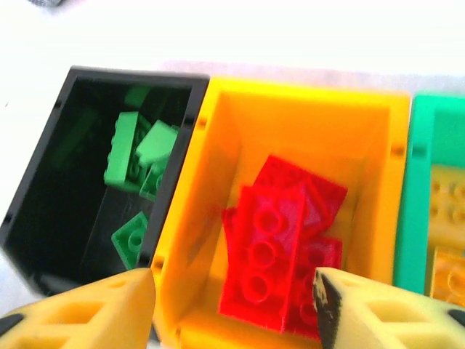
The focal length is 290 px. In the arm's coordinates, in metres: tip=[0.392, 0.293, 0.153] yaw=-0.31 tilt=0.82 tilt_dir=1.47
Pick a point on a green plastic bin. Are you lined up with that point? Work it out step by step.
Green plastic bin: pixel (415, 182)
Spot straight below the gripper: (263, 280)
Gap right in the image ≈ 0.081 m
Gap up in the image ≈ 0.046 m
Image right, in the arm's axes = (cos(yaw), sin(yaw)) = (cos(-0.31), sin(-0.31)) = (0.952, -0.305)
Image up, in the arm's axes = (-sin(yaw), cos(yaw)) = (0.305, 0.952)
Move = gap right × image right + gap up × image up = 0.081 × (0.952, -0.305) + 0.046 × (0.305, 0.952) = (0.091, 0.019) m
New position = tip + move = (0.392, 0.293) + (0.091, 0.019) = (0.483, 0.312) m
Distance to move = √(0.091² + 0.019²) = 0.093 m
Lined up (within 0.02 m)? 0.093 ≥ 0.02, so no
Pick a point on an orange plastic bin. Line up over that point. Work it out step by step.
Orange plastic bin: pixel (290, 90)
Spot straight below the gripper: (263, 280)
Gap right in the image ≈ 0.024 m
Gap up in the image ≈ 0.109 m
Image right, in the arm's axes = (cos(yaw), sin(yaw)) = (cos(-0.31), sin(-0.31)) = (0.952, -0.305)
Image up, in the arm's axes = (-sin(yaw), cos(yaw)) = (0.305, 0.952)
Move = gap right × image right + gap up × image up = 0.024 × (0.952, -0.305) + 0.109 × (0.305, 0.952) = (0.056, 0.096) m
New position = tip + move = (0.392, 0.293) + (0.056, 0.096) = (0.448, 0.389) m
Distance to move = √(0.056² + 0.096²) = 0.111 m
Lined up before moving (within 0.02 m)? 0.111 ≥ 0.02, so no
